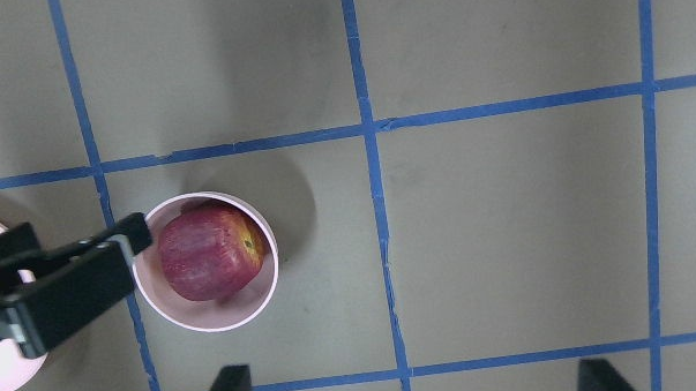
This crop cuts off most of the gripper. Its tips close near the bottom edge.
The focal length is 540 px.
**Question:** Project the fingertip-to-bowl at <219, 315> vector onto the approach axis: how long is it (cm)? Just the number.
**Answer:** 29.4

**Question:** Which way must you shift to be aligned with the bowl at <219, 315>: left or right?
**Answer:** left

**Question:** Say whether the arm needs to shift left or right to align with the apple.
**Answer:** left

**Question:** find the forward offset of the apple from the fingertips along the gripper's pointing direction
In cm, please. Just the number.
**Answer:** 25.9

